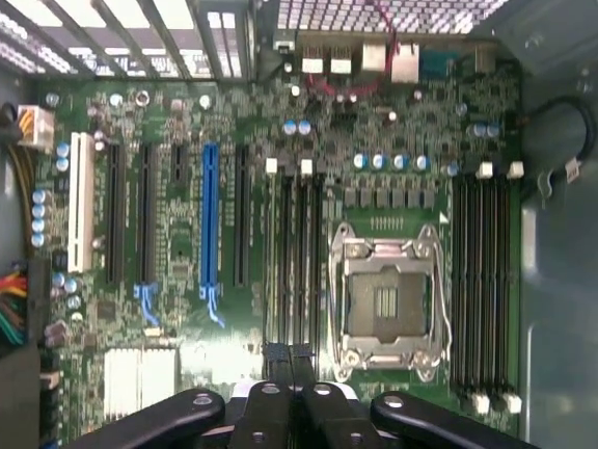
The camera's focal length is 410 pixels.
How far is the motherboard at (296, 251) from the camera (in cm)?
27.3
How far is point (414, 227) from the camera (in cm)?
27.4
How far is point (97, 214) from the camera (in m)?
0.269
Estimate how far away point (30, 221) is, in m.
0.265
